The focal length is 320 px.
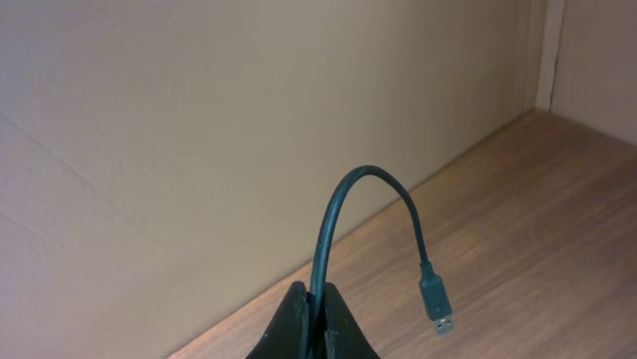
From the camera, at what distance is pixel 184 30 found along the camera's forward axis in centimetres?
36.7

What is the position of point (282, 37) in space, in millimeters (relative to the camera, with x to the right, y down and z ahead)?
(-42, -183, 417)

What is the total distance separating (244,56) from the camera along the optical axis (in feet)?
1.346

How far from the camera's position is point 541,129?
2.199ft

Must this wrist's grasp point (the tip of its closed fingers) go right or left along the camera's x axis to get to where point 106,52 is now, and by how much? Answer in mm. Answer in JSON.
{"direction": "left", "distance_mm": 228}

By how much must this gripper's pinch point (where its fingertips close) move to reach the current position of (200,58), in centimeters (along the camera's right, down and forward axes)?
(-13.9, -18.1, 29.6)

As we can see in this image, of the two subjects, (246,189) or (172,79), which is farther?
(246,189)

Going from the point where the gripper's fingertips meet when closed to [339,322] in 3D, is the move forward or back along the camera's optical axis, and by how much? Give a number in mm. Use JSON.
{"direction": "back", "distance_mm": 27}

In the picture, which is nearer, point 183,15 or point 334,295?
point 334,295

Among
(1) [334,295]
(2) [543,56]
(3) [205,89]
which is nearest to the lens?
(1) [334,295]

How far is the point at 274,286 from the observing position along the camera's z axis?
676mm

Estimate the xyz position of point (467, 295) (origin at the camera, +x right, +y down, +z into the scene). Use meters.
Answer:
(0.247, 0.189, 0.520)

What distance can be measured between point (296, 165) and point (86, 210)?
307 mm

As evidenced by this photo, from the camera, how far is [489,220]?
0.587 meters

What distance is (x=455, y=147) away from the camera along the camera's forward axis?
0.686 m

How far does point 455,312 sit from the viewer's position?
51.0cm

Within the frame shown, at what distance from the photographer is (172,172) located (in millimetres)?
458

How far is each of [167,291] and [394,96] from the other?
1.728 ft

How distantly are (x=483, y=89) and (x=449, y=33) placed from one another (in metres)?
0.164

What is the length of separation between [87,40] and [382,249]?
21.85 inches

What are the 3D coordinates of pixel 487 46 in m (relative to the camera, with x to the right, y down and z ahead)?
(0.304, -0.234, 0.566)

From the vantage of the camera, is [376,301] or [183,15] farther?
[376,301]

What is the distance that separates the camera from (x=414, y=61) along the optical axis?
521mm

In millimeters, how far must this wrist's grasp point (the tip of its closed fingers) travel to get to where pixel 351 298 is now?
537

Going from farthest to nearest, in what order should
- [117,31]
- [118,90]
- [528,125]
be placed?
[528,125] > [118,90] > [117,31]

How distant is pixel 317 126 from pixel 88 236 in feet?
1.220

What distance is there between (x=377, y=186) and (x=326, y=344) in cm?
60.4
